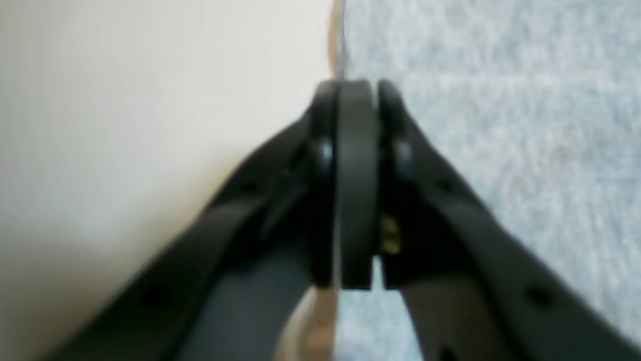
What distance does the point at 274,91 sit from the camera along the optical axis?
19.7cm

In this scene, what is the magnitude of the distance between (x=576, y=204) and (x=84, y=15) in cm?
24.5

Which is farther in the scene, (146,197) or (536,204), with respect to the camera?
(146,197)

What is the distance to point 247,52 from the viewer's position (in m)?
0.20

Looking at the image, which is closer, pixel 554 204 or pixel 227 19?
pixel 554 204

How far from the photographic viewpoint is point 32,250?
263 millimetres

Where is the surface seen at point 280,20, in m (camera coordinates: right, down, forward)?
(-0.016, -0.066, 0.197)

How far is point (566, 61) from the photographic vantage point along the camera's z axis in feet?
0.51

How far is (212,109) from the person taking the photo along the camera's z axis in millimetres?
212

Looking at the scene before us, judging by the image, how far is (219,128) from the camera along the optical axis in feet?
0.69

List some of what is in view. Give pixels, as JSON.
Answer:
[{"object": "T-shirt", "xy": [623, 77]}]

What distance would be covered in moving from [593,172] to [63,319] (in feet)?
0.78

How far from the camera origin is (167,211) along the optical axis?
8.68 inches

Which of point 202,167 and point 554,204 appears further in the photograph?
point 202,167

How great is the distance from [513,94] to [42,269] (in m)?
0.24

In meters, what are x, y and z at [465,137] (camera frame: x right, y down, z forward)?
(0.049, -0.015, 0.163)

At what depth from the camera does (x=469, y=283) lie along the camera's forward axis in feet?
0.23
